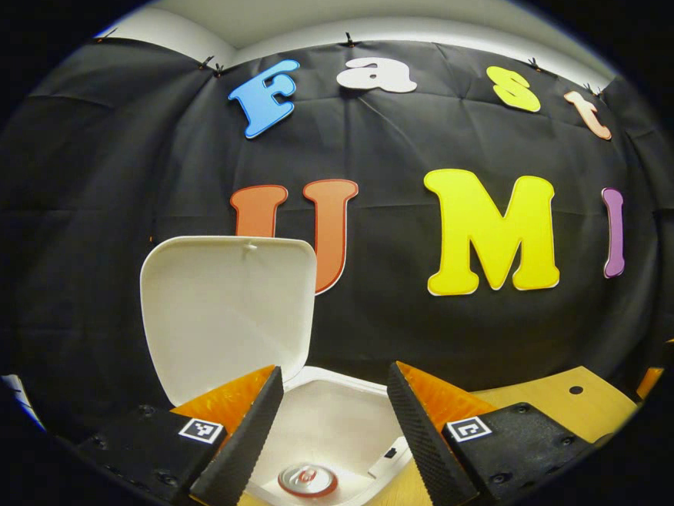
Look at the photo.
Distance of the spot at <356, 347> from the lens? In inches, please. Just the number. 18.7
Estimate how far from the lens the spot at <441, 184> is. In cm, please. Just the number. 47.1
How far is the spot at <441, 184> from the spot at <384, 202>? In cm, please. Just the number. 13.3
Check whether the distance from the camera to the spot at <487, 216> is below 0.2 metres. No
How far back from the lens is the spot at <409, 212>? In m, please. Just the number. 0.483
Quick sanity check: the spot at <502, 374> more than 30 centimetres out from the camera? Yes
